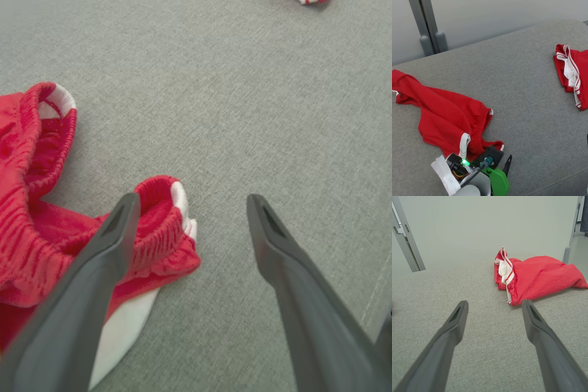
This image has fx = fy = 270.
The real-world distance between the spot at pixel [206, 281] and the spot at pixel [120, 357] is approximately 5cm.
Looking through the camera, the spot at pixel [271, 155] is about 17cm away.
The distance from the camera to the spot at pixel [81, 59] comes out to 21cm.
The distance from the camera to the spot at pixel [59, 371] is 5cm.
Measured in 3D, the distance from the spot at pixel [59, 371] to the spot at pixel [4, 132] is 13cm.
